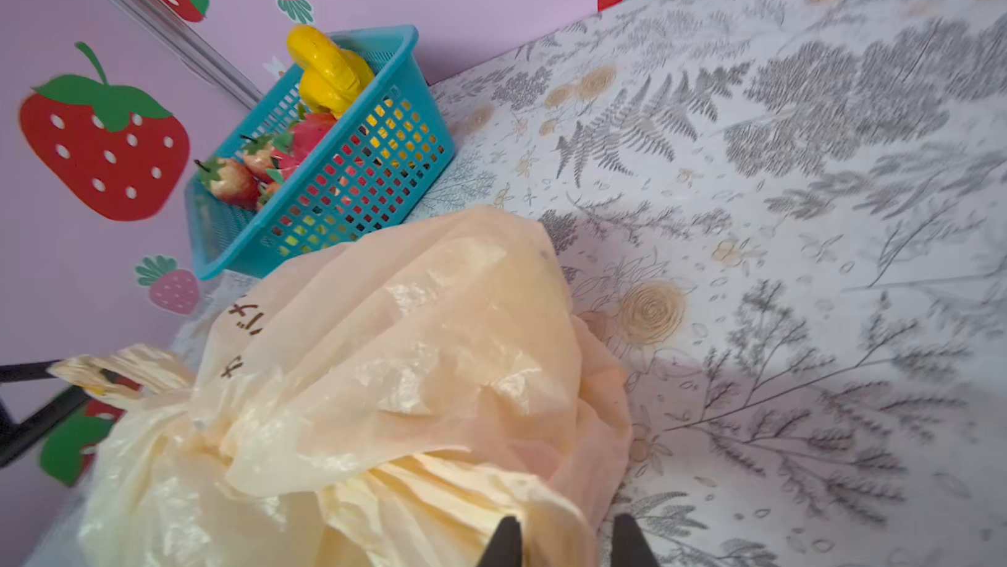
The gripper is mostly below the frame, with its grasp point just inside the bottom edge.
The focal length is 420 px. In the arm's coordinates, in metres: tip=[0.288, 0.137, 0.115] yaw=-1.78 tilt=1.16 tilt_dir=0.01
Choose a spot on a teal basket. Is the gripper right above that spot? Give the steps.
Teal basket: at (357, 187)
Spot straight below the gripper: (561, 540)
Offset right in the image ≈ -0.222 m
Offset up in the image ≈ 0.286 m
Image right, in the arm's axes = (cos(yaw), sin(yaw)) = (cos(-1.78), sin(-1.78)) = (-0.208, -0.978)
Image up, in the arm's axes = (-sin(yaw), cos(yaw)) = (0.978, -0.208)
Move = offset right * image right + offset up * image up = -0.222 * (-0.208, -0.978) + 0.286 * (0.978, -0.208) = (0.326, 0.158) m
Goal = tip + move = (0.288, 0.137) + (0.326, 0.158) = (0.614, 0.295) m
Distance to move = sqrt(0.326^2 + 0.158^2) = 0.362 m
Lined up (within 0.02 m)? 0.362 >= 0.02, so no
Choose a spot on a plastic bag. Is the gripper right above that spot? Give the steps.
Plastic bag: at (402, 401)
Spot straight below the gripper: (561, 540)
Offset right in the image ≈ -0.046 m
Offset up in the image ≈ 0.036 m
Image right, in the arm's axes = (cos(yaw), sin(yaw)) = (cos(-1.78), sin(-1.78)) = (-0.208, -0.978)
Image up, in the arm's axes = (-sin(yaw), cos(yaw)) = (0.978, -0.208)
Move = offset right * image right + offset up * image up = -0.046 * (-0.208, -0.978) + 0.036 * (0.978, -0.208) = (0.045, 0.037) m
Goal = tip + move = (0.288, 0.137) + (0.045, 0.037) = (0.333, 0.174) m
Distance to move = sqrt(0.045^2 + 0.037^2) = 0.058 m
Lined up (within 0.02 m)? 0.058 >= 0.02, so no
